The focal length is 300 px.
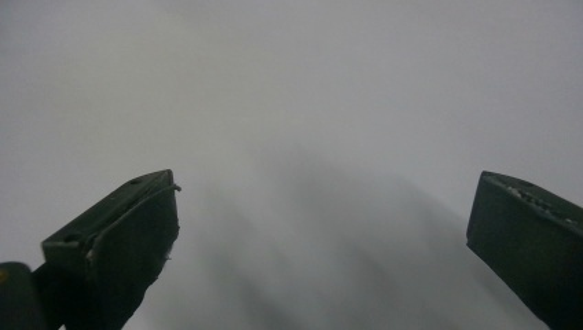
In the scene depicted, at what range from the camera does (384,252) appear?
0.13 m

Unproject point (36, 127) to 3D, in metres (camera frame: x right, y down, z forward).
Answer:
(-0.155, -0.023, 0.181)

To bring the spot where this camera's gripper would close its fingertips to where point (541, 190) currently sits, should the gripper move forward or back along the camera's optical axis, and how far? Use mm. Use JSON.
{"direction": "back", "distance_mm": 38}

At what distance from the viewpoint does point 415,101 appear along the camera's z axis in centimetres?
18.3

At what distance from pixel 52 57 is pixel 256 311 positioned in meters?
0.24

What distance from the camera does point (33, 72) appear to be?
212 millimetres

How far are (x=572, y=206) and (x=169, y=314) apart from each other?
5.24 inches

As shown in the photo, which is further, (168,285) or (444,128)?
(444,128)

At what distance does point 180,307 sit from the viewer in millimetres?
120

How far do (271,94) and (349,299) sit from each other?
0.13 metres

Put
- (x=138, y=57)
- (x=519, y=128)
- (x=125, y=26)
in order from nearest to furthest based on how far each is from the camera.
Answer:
(x=519, y=128) < (x=138, y=57) < (x=125, y=26)

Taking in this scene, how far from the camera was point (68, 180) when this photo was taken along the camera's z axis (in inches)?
6.19

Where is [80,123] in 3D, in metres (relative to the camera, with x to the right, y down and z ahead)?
(-0.129, -0.025, 0.182)

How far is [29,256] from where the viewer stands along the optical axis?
0.435 feet

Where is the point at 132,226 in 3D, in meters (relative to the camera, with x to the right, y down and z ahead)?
(-0.035, 0.014, 0.066)

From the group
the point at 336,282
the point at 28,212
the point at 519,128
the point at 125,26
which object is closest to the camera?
the point at 336,282

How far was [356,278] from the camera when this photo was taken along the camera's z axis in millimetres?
124

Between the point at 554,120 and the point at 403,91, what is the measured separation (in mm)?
85

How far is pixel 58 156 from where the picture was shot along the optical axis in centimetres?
16.7

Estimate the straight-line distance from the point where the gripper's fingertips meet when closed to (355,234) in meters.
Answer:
0.04

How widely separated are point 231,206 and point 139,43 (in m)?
0.17

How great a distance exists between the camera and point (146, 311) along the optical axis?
11.9 centimetres

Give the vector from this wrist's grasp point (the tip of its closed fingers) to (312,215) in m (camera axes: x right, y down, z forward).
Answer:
(0.001, 0.017, 0.029)

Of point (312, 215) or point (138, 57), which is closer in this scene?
point (312, 215)

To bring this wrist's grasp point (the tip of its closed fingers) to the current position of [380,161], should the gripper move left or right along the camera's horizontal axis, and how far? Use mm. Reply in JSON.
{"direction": "right", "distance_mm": 38}

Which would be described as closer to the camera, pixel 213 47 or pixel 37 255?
pixel 37 255

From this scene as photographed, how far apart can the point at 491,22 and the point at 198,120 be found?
231 mm
